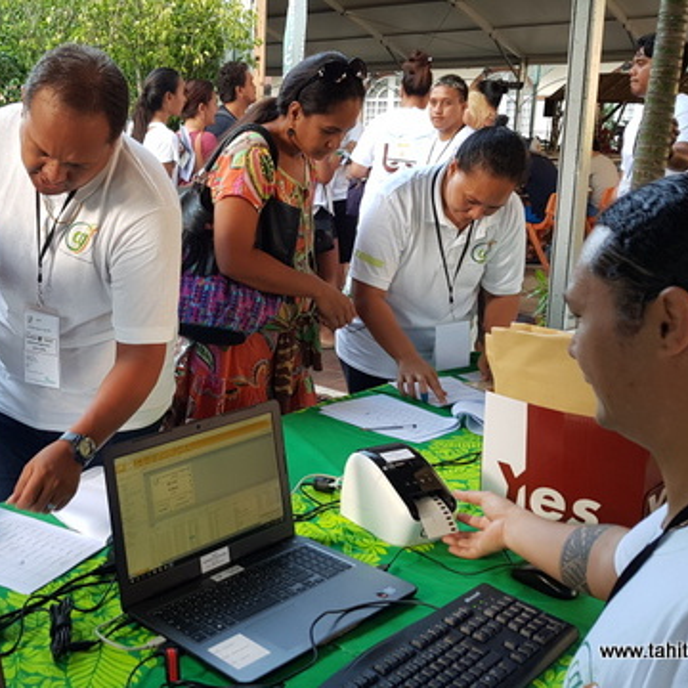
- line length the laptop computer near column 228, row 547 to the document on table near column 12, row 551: 0.37 m.
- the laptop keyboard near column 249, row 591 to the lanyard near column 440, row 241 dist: 1.34 m.
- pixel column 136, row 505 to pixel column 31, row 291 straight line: 0.72 m.
